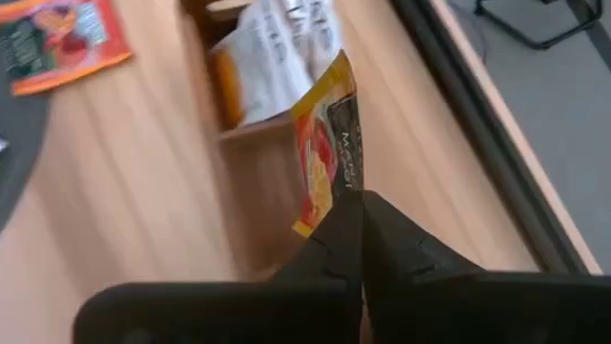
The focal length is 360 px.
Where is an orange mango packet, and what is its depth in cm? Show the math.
Position in the image: (57, 32)
Opposite edges: (3, 53), (116, 16)
Size in pixels = √((116 - 3)² + (53 - 16)²) = 119 px
True size ≈ 7.6 cm
Depth = focal length × true size / size in pixels = 360 × 7.6 / 119 = 23.0 cm
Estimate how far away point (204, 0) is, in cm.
20.1
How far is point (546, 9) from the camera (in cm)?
123.8
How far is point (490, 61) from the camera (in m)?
1.196
